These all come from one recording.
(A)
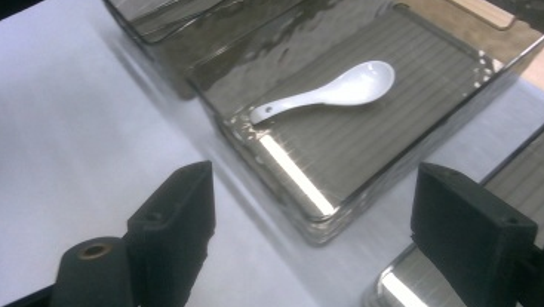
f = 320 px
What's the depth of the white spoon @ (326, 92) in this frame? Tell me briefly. I'd say 0.294 meters.
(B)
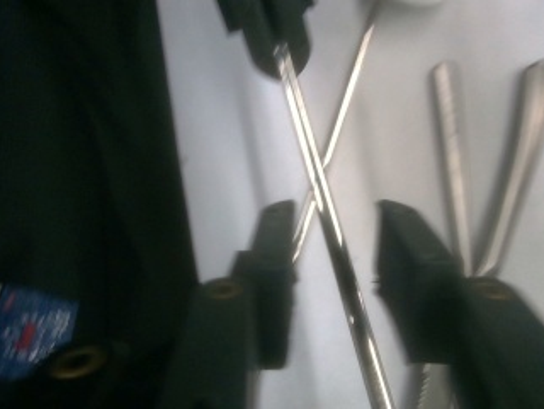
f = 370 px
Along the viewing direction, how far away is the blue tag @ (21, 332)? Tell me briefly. Roughly 0.228 meters from the viewpoint.
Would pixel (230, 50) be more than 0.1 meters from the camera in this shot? yes
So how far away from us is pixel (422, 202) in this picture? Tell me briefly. About 0.181 meters from the camera.
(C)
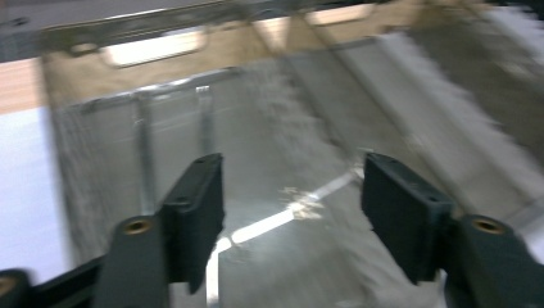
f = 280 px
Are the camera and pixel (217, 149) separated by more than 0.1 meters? yes
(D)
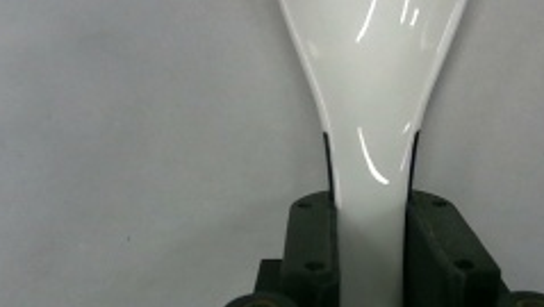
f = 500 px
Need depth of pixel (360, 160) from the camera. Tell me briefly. That's 0.089 meters.
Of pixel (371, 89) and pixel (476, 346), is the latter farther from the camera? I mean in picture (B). no
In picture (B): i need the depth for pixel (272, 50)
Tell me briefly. It's about 0.114 meters away.
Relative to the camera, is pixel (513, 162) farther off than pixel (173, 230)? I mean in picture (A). yes
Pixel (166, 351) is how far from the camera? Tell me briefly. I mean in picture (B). 0.063 meters from the camera.
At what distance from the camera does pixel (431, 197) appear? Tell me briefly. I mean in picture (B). Around 0.181 meters.
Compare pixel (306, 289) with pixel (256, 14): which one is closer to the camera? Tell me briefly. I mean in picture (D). Closer: pixel (306, 289)
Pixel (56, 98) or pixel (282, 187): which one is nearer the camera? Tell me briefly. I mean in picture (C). Pixel (56, 98) is nearer.
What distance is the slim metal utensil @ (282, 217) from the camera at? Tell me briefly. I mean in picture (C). Estimated at 0.220 meters.
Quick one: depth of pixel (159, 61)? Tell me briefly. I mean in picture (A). It's roughly 0.284 meters from the lens.
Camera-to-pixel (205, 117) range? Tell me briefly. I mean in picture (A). Roughly 0.318 meters.
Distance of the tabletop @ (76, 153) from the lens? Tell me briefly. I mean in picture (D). I'd estimate 0.116 meters.
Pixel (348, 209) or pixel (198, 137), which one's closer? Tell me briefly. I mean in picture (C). Pixel (348, 209), by the look of it.
